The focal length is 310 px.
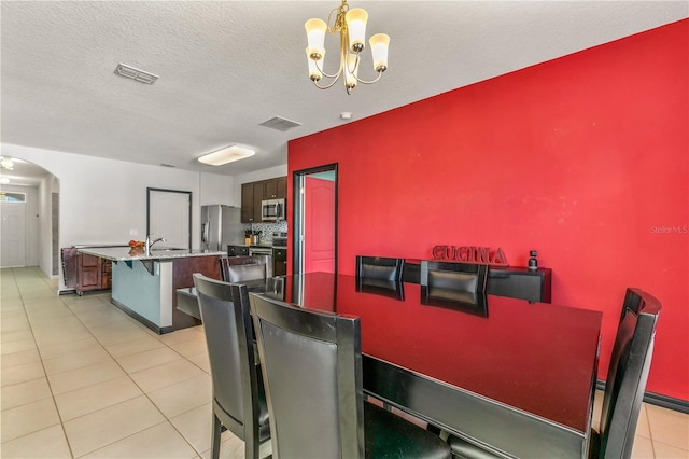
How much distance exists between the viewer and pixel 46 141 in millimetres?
4895

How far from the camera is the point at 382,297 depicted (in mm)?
1843

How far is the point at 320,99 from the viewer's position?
3.29 m

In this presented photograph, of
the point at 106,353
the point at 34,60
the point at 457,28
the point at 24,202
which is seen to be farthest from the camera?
the point at 24,202

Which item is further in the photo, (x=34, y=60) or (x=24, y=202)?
(x=24, y=202)

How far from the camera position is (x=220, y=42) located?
7.42 feet

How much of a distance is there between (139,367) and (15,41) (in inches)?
106

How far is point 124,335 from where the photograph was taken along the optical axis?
3533 mm

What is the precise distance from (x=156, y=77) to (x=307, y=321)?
3.01 m

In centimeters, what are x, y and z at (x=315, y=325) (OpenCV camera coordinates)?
(-7, 25, 79)

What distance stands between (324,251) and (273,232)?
2361mm

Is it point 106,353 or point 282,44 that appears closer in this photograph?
point 282,44

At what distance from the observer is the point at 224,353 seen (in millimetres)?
1269

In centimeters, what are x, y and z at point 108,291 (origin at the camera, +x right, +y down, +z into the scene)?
(-458, 120, 597)

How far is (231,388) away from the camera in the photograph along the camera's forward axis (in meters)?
1.27

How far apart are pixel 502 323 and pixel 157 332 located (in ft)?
12.3

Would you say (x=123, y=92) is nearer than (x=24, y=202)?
Yes

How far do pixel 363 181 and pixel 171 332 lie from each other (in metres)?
2.94

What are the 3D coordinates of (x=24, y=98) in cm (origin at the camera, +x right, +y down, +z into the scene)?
(-339, -139, 326)

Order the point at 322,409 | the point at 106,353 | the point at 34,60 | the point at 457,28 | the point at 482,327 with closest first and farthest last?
the point at 322,409, the point at 482,327, the point at 457,28, the point at 34,60, the point at 106,353

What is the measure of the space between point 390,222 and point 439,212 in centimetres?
63

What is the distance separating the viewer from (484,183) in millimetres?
2920

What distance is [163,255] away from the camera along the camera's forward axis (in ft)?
12.2
